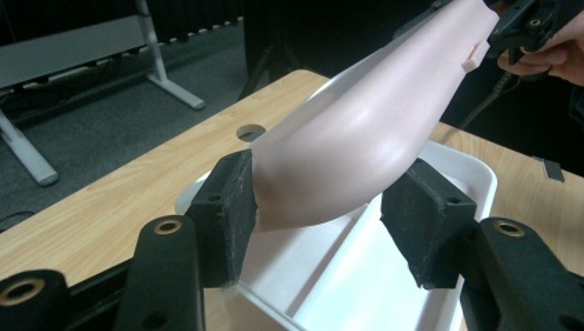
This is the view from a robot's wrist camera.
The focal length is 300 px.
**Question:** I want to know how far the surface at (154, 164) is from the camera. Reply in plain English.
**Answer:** Roughly 17.2 in.

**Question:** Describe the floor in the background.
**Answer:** The floor is dark grey and looks carpeted.

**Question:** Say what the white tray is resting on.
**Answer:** A wooden table

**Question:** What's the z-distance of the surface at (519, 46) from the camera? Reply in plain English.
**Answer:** 8.1 in or so.

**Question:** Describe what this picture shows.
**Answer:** Black gripper jaws are on either side of a smooth, pale pinkish-white object above a white tray on a light wooden table, with a person's hand at the upper right.

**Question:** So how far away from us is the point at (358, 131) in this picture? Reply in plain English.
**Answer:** That's 3.3 in.

